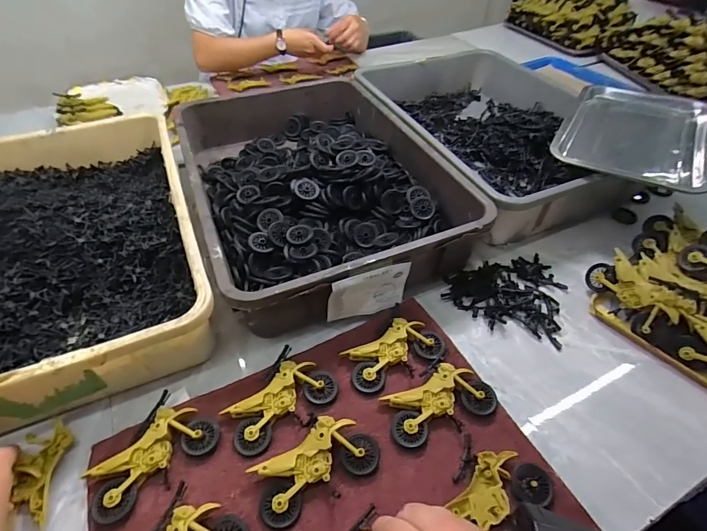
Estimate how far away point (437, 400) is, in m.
0.412
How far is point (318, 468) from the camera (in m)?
0.368
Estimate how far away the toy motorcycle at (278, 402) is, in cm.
42.4
